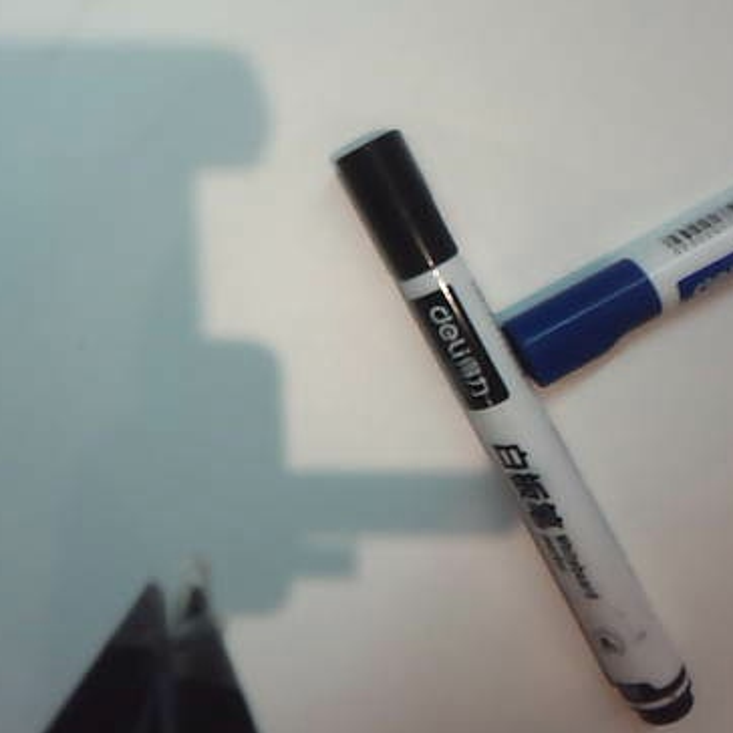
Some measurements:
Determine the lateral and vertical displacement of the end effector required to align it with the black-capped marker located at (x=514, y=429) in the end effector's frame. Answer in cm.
right by 6.3 centimeters / down by 4.8 centimeters
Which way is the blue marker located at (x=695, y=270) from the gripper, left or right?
right
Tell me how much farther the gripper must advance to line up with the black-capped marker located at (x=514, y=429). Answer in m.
0.089 meters
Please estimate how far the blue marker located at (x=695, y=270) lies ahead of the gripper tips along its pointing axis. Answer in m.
0.105 meters
